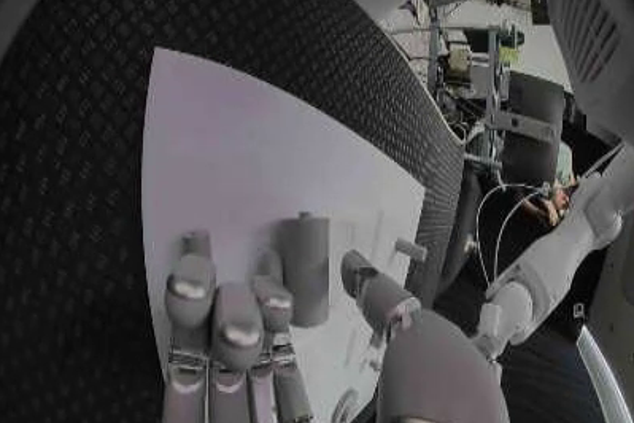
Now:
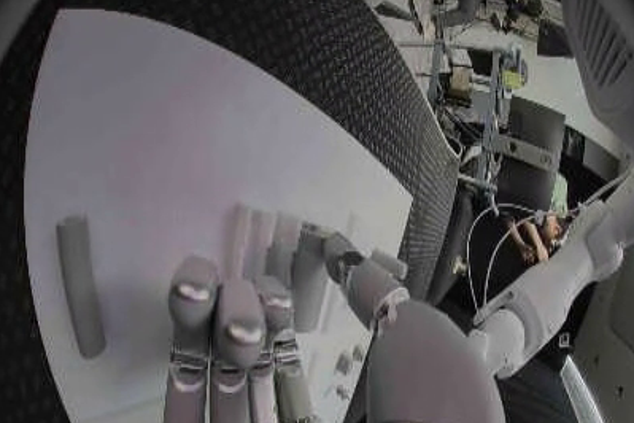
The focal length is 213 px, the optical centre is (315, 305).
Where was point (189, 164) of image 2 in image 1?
[264, 184]
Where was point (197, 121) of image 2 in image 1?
[268, 151]
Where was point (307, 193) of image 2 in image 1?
[344, 198]
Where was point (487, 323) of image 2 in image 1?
[497, 296]
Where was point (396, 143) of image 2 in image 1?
[405, 141]
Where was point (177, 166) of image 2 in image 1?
[256, 186]
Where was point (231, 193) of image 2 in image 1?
[293, 204]
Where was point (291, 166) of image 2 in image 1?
[333, 178]
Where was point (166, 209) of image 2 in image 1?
[248, 220]
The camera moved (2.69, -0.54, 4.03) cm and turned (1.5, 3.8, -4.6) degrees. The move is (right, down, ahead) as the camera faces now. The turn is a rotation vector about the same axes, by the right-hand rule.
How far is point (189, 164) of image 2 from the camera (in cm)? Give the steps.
Match in image 1: (264, 184)
Lens distortion: too large to triangulate
Depth by eye ≈ 8.8 cm
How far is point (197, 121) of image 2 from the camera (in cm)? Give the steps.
Match in image 1: (268, 151)
Lens distortion: too large to triangulate
Depth by eye ≈ 8.2 cm
